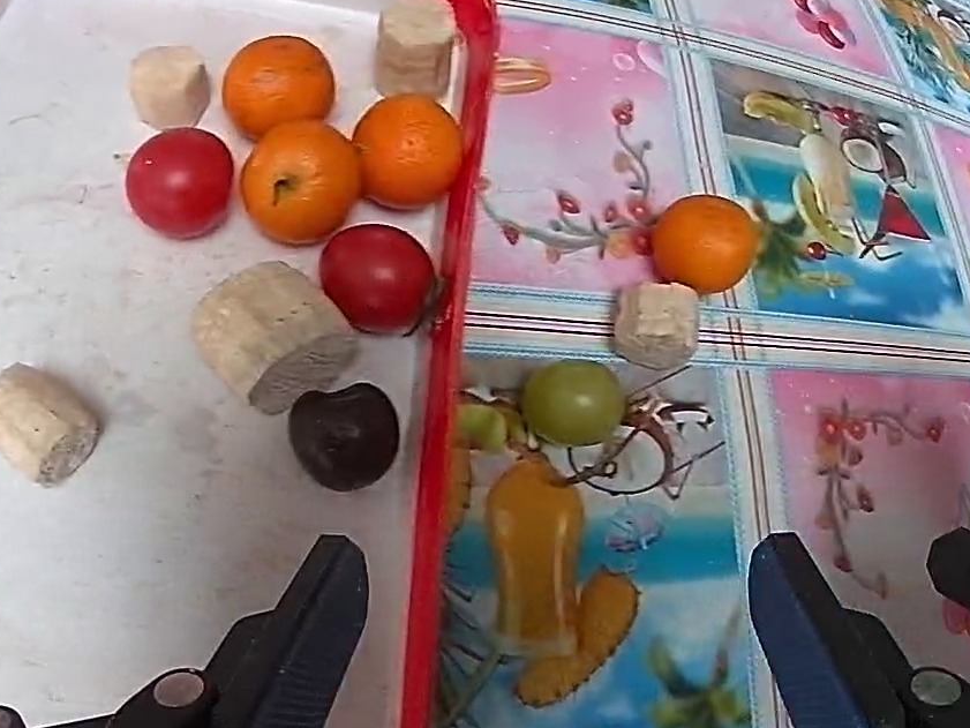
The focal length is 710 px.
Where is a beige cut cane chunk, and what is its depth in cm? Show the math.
Position in the image: (659, 319)
Edges: (653, 368), (657, 284)
Size in the image = sqrt((657 - 653)**2 + (368 - 284)**2) = 84 px
True size ~ 2.6 cm
Depth = focal length * true size / size in the image = 710 * 2.6 / 84 = 22.0 cm
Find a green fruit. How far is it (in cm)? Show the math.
Position in the image: (576, 402)
Edges: (520, 403), (626, 403)
Size in the image = 626 - 520 = 106 px
True size ~ 3.0 cm
Depth = focal length * true size / size in the image = 710 * 3.0 / 106 = 20.1 cm
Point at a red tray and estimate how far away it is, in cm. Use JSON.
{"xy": [75, 615], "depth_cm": 14.4}
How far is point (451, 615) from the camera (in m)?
0.184
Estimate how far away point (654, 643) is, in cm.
19.6
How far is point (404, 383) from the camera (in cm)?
19.9
